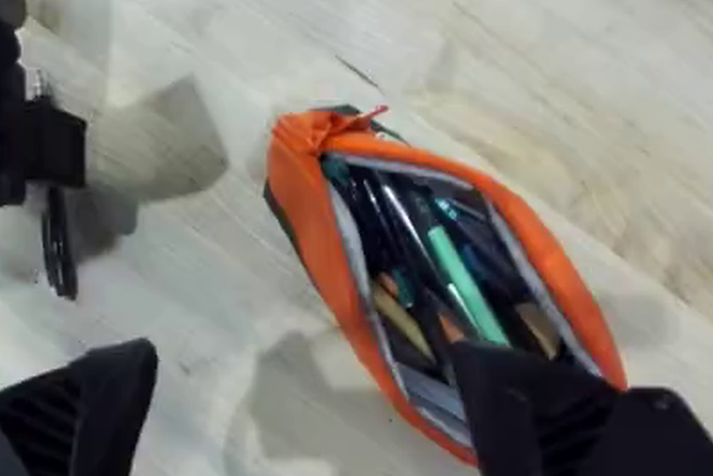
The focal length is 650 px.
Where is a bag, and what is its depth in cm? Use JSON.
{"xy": [401, 221], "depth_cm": 34.9}
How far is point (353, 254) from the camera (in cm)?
30.3
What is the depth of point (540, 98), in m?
0.38
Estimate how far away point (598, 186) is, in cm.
37.9
